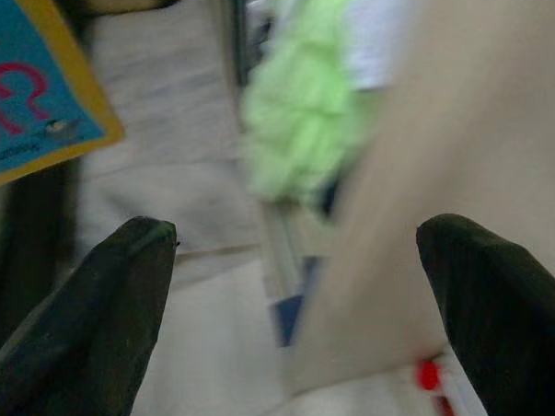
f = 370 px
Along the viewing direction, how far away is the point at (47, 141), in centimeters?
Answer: 19.7 centimeters.
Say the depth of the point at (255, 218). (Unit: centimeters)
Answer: 87.5 centimeters.
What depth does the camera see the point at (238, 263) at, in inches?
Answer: 32.4 inches.
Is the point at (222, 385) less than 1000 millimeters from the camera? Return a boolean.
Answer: True
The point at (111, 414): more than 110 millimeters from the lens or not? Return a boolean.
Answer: False
